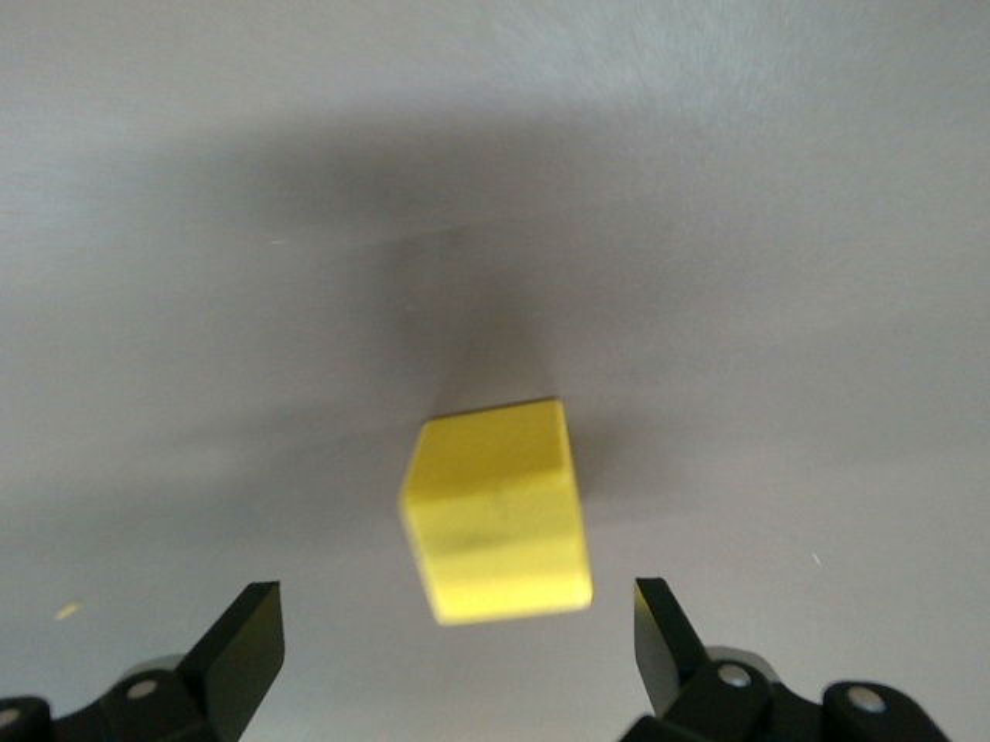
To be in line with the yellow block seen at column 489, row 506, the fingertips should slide 0.8cm to the right.
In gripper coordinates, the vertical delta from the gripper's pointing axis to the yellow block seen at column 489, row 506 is 2.2cm up.
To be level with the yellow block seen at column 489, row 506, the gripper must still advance 0.6cm.
